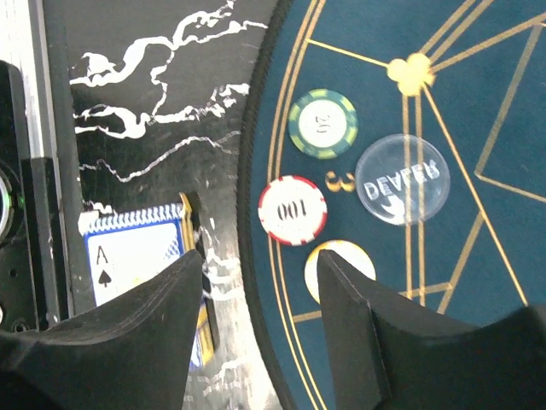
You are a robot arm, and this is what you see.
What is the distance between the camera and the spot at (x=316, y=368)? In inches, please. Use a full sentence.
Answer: The spot at (x=316, y=368) is at a depth of 9 inches.
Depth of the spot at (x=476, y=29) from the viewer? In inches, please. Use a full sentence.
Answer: The z-distance from the camera to the spot at (x=476, y=29) is 8 inches.
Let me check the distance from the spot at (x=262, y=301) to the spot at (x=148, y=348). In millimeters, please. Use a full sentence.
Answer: The spot at (x=262, y=301) and the spot at (x=148, y=348) are 151 millimeters apart.
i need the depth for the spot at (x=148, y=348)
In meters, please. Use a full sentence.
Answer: The distance from the camera to the spot at (x=148, y=348) is 0.08 meters.
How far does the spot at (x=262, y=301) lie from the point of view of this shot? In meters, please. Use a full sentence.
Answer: The spot at (x=262, y=301) lies at roughly 0.23 meters from the camera.
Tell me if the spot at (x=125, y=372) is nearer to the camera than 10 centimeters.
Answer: yep
